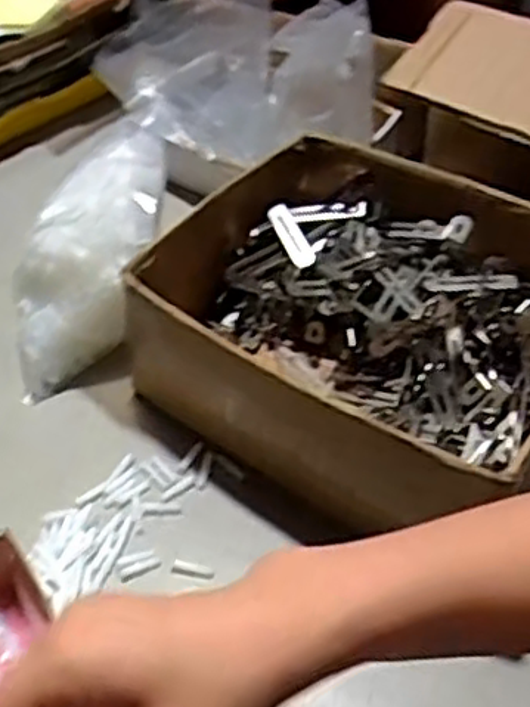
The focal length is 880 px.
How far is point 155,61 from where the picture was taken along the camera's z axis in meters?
0.99

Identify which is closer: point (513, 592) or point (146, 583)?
point (513, 592)

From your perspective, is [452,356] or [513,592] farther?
[452,356]

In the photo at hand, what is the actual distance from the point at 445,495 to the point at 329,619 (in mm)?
219

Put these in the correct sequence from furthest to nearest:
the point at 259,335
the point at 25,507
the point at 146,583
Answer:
the point at 259,335, the point at 25,507, the point at 146,583

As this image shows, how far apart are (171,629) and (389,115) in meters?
0.68

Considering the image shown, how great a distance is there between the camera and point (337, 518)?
61.3cm

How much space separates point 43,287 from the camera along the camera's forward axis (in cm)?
71.2

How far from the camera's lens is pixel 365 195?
0.75 metres

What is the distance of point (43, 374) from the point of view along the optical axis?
722mm

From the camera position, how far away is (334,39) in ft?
2.64

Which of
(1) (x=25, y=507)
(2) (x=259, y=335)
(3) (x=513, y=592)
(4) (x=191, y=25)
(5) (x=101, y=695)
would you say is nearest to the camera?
(5) (x=101, y=695)

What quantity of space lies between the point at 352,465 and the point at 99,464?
204mm

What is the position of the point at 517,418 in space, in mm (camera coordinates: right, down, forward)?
(175, 45, 632)

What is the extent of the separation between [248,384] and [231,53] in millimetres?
472

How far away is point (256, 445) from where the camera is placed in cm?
64.3

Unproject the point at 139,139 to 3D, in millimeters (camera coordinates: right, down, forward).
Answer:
(-104, -178, 725)

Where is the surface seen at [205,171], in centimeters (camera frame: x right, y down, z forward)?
(-5.9, -17.9, 86.7)

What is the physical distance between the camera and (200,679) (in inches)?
12.14

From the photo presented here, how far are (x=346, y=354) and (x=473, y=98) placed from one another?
0.24 m

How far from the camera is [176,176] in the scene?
0.89 metres

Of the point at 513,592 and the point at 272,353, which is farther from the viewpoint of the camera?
the point at 272,353

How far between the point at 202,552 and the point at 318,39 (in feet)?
1.59
